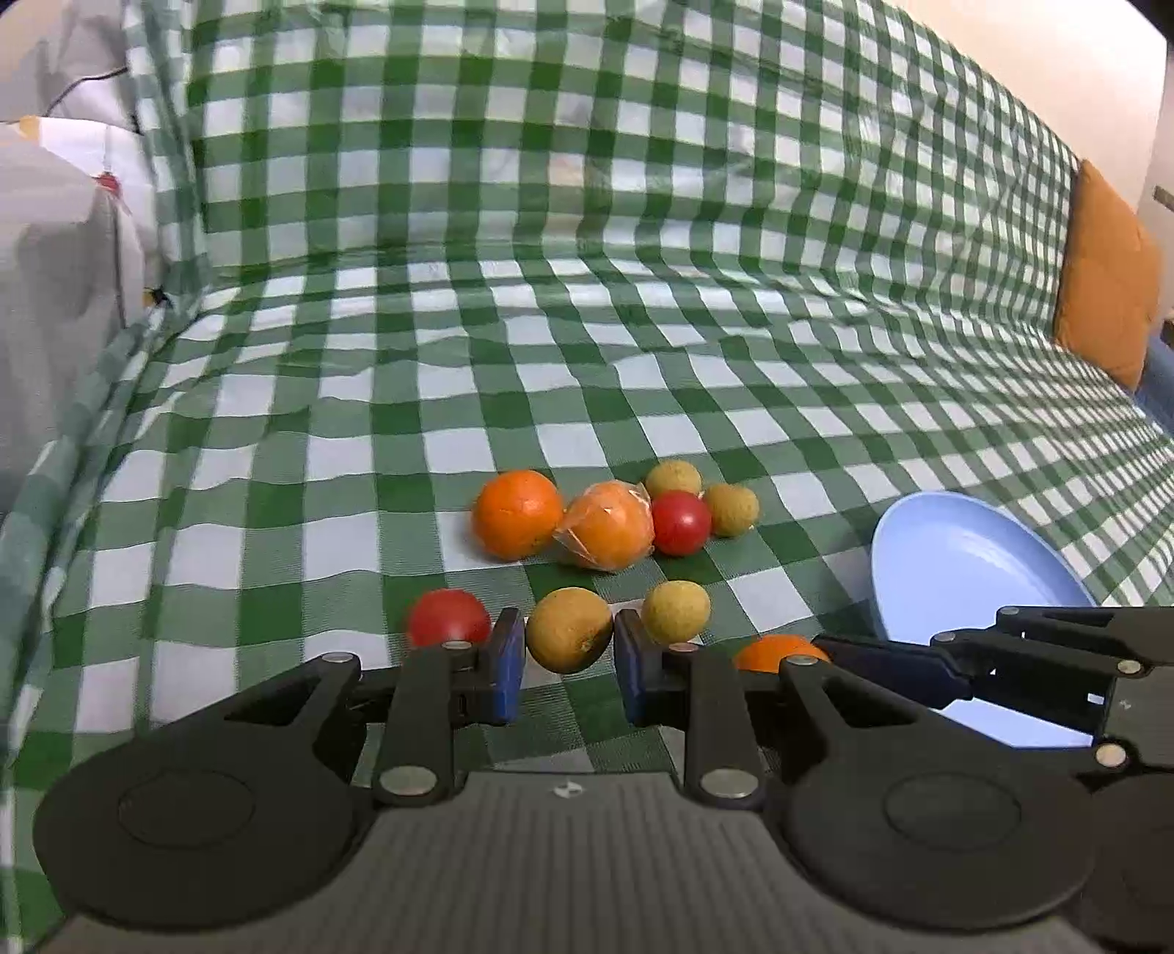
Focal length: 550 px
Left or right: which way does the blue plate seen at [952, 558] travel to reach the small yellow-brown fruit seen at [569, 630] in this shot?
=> left
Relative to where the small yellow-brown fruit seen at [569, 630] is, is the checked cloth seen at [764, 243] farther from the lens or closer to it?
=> farther
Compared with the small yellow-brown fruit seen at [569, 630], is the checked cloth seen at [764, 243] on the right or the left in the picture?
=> right
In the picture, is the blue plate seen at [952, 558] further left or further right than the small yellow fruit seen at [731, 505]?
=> right
